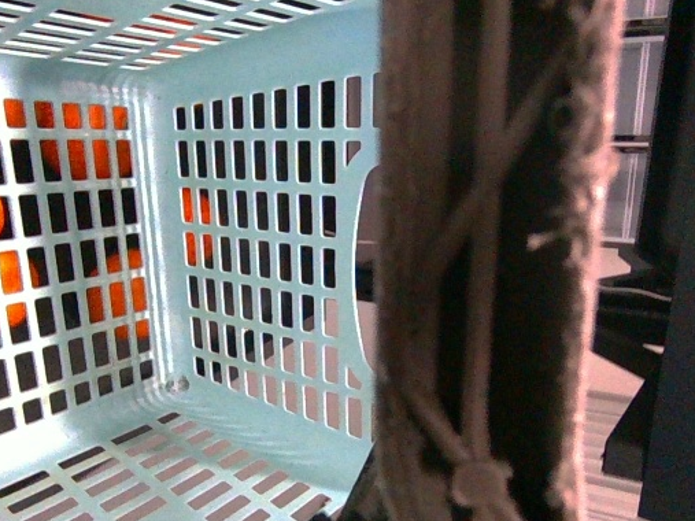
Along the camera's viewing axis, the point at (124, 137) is 33.3 cm out.
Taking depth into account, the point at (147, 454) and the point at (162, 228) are 13.9 cm apart.
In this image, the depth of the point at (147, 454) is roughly 32.2 cm.
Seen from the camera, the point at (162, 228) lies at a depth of 35.7 cm.
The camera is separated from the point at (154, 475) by 30.6 cm.
